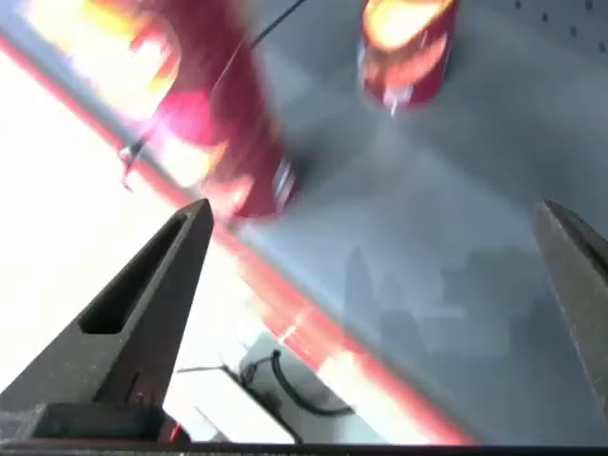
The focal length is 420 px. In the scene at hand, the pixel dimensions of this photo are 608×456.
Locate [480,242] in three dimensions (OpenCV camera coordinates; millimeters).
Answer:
(121, 10, 275)

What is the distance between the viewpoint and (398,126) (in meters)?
0.315

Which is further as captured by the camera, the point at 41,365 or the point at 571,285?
the point at 571,285

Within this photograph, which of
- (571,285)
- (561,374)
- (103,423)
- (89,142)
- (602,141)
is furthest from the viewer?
(89,142)

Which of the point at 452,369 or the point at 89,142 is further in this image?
the point at 89,142

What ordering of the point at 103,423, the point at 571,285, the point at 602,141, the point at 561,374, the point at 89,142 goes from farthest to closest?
the point at 89,142, the point at 602,141, the point at 561,374, the point at 571,285, the point at 103,423

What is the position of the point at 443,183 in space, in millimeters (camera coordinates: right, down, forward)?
(102, -33, 294)

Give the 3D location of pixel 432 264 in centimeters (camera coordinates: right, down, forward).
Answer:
(8.7, 2.4, 27.3)

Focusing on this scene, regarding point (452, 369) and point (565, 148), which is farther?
point (565, 148)

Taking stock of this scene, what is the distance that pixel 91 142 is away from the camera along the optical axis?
36.1 cm

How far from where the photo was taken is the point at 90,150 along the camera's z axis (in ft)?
1.181

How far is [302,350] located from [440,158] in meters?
0.169

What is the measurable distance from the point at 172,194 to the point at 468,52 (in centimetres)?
26.2

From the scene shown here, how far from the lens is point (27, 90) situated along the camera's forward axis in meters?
0.397

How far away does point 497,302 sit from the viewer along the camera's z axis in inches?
10.21

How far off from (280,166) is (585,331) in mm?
200

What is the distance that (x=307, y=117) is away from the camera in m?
0.334

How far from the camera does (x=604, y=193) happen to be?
277 millimetres

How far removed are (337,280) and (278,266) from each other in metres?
0.042

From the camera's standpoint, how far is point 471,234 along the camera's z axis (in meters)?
0.277

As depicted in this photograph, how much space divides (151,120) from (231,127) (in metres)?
0.035

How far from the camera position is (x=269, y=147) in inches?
9.53
